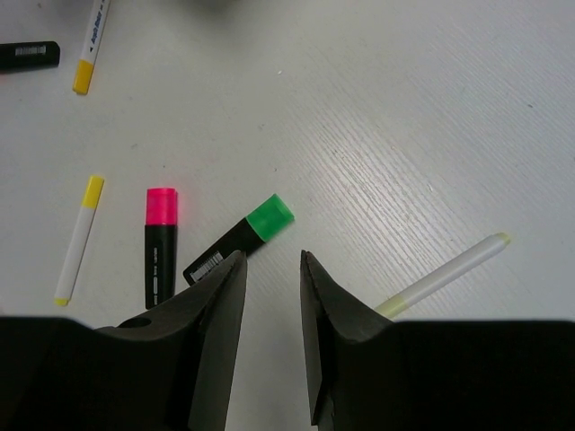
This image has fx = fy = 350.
> In this picture, the pink-capped highlighter seen at (160,241) is left of the gripper or right?
left
> How far ahead, along the approach direction, is the longer white pen seen at (73,260) from the gripper fingers? I need it in m.
about 0.091 meters
> find the forward offset of the pink-capped highlighter seen at (160,241) from the fingertips along the gripper's pointing direction
I need it in m.
about 0.093 meters
